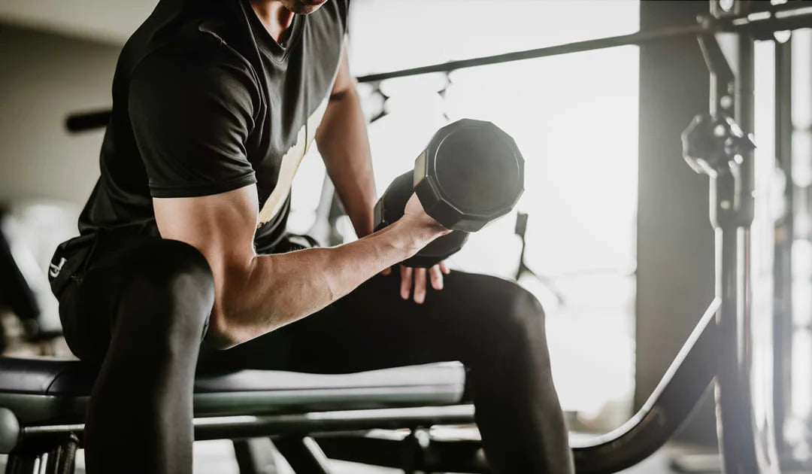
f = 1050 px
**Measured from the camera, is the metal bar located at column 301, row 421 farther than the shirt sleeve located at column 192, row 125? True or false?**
true

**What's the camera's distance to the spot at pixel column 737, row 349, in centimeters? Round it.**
The spot at pixel column 737, row 349 sits about 161 cm away.

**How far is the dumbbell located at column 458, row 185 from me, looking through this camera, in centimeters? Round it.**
The depth is 141 cm.

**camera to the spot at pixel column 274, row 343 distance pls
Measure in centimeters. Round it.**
Approximately 152 cm.

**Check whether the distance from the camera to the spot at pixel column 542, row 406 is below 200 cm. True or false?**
true

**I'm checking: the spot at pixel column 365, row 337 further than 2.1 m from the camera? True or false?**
false

